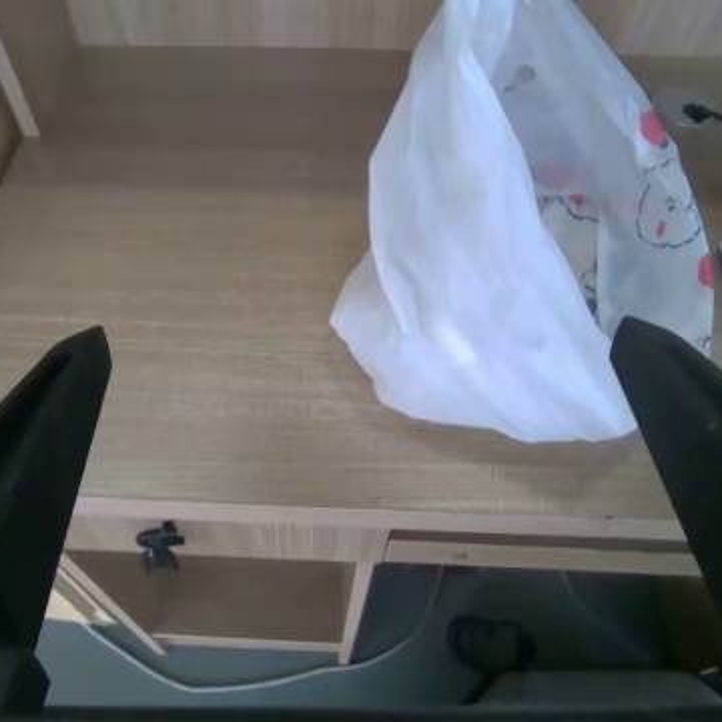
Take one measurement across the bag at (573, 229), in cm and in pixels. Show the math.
Actual size: about 21.6 cm
Edges: (370, 179), (708, 263)
Size in pixels = sqrt((708 - 370)^2 + (263 - 179)^2) = 348 px
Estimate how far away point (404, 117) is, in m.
0.416
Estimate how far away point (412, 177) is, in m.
0.391
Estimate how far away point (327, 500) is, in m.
0.378
